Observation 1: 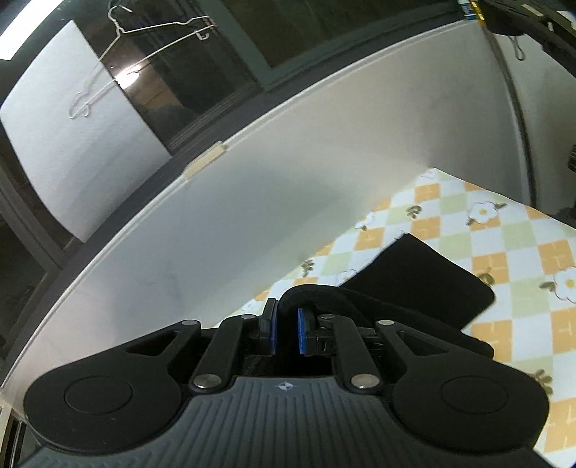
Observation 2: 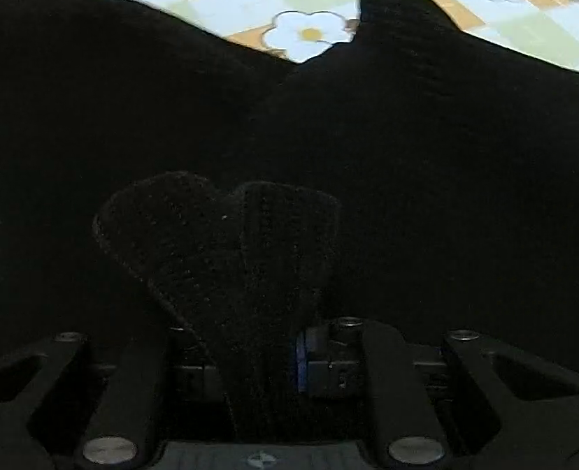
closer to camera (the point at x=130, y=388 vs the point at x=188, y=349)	the point at x=130, y=388
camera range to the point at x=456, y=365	8.4 cm
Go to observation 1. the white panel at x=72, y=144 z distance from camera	44.3 cm
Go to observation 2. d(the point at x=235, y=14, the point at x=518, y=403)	29.9 cm
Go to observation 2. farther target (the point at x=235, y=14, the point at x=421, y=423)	the point at x=235, y=14
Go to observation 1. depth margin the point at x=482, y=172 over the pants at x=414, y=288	24.9 cm
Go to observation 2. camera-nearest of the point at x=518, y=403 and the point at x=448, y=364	the point at x=518, y=403
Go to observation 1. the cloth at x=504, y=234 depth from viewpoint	30.0 cm
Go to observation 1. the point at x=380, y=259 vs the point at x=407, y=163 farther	the point at x=407, y=163
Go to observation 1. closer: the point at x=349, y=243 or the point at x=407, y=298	the point at x=407, y=298
